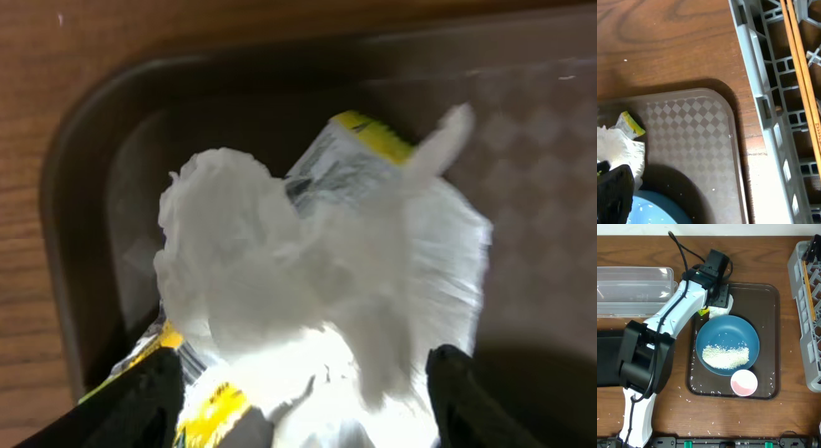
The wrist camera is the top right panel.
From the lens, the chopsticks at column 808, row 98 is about 9.9 inches away.
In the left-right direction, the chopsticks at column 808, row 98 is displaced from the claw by 3.3 inches to the right.
